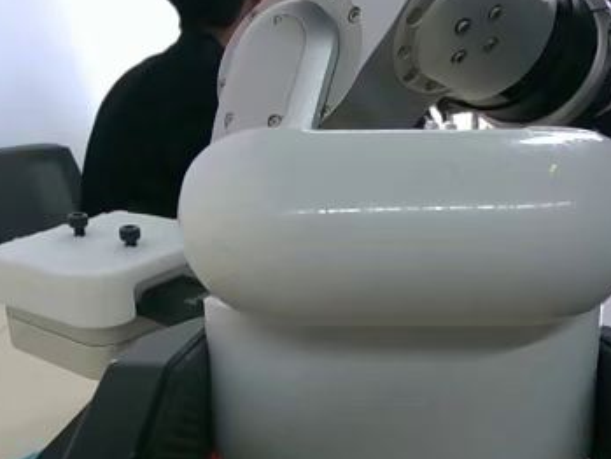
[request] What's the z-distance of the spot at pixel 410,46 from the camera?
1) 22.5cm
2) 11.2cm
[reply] 1
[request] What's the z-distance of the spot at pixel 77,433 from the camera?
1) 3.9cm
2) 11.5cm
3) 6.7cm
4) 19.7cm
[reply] 3
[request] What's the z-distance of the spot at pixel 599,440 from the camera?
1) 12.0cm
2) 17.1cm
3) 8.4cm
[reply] 3
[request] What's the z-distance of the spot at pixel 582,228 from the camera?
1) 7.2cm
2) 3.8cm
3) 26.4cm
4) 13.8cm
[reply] 1
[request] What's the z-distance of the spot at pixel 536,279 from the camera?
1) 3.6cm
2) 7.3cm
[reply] 2
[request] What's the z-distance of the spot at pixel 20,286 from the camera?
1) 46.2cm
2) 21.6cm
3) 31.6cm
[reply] 2
